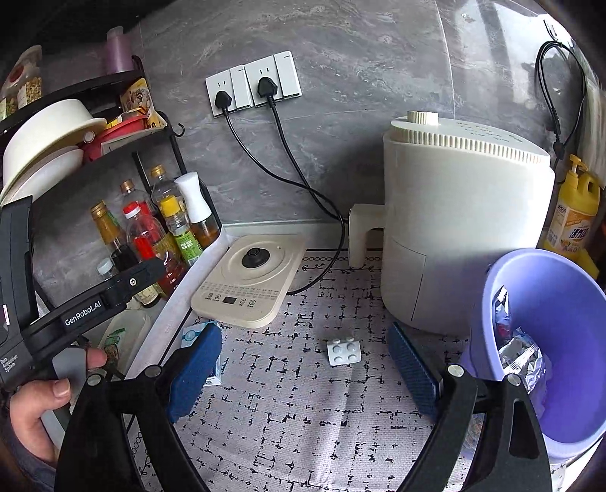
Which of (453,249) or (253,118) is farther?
(253,118)

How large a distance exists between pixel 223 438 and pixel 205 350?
0.22 meters

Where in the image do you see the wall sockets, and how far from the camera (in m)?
(254, 85), 0.316 m

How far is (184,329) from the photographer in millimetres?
342

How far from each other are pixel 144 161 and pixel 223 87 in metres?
0.30

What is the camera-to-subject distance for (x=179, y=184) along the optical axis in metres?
0.40

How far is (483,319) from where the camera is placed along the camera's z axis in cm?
11.3

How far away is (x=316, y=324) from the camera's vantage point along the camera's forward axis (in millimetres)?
338

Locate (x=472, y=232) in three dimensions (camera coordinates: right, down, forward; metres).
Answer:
(0.153, -0.024, 0.167)

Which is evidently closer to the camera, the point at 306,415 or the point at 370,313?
the point at 306,415

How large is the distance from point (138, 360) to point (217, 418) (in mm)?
173

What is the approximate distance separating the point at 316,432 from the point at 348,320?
0.555ft

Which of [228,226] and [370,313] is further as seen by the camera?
[228,226]

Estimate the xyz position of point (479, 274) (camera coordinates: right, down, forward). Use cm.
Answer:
(17.9, 1.5, 18.6)

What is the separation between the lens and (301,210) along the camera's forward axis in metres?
0.47

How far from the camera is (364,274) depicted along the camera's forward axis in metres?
0.40

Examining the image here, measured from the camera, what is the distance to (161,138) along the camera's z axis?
365mm

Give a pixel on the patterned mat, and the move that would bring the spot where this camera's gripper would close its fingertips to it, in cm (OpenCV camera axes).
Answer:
(303,409), offset (0.0, 14.5, 11.1)

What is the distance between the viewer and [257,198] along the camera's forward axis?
478mm
